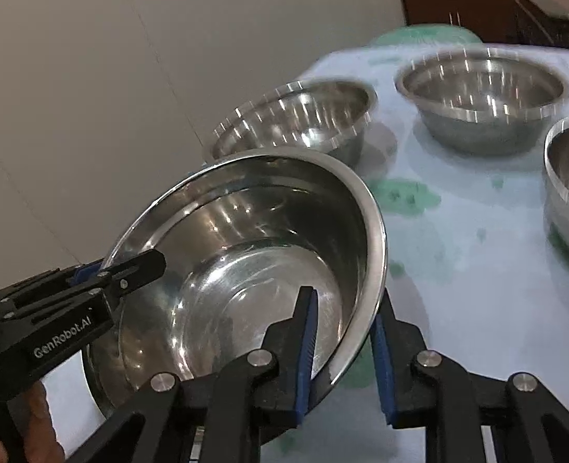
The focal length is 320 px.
Input: Not the pixel distance, the real one: how far is point (x=327, y=50) from the table near (x=492, y=272)? Measure in centimeters.
Output: They're about 123.8 cm apart.
Input: From the camera, how far is the table near (x=492, y=272)? Measure in centimeters.
Output: The camera is 16.8 cm from the table near (x=492, y=272).
Input: If you stretched a string from point (x=255, y=179) straight to the large steel basin near (x=243, y=272), how long would it be? Measure in centimeters.
Output: Somewhere around 6.0 cm.
